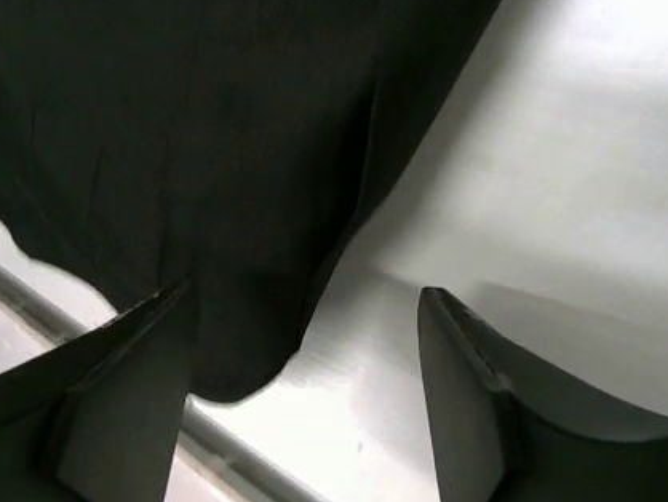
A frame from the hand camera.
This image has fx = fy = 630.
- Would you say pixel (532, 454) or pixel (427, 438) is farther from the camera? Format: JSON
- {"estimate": "pixel (427, 438)"}
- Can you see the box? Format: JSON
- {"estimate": false}
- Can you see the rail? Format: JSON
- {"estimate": true}
